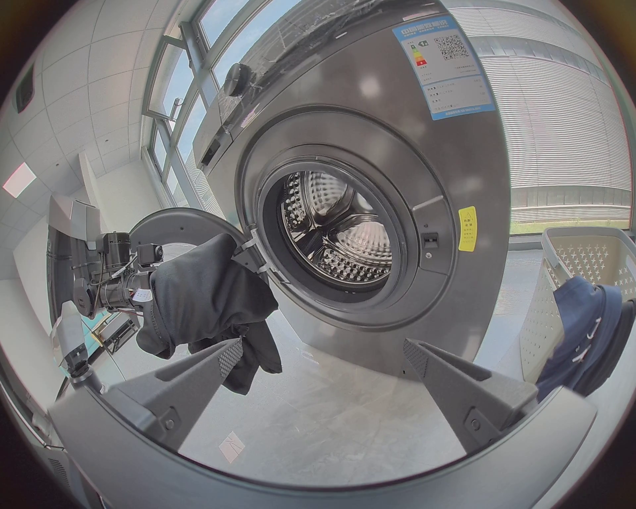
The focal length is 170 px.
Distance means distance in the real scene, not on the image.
Please estimate how far the spot at pixel (447, 312) lies from the spot at pixel (221, 165). No need to be exact. Don't use digits.
Fifty-three centimetres.
What's the camera's distance to the spot at pixel (359, 373)? No need to be exact. Don't use digits.
Forty-nine centimetres.
Give the depth of the spot at pixel (447, 312) relative to the camera. No need to be exact. Don't use digits.
Twenty-two centimetres.
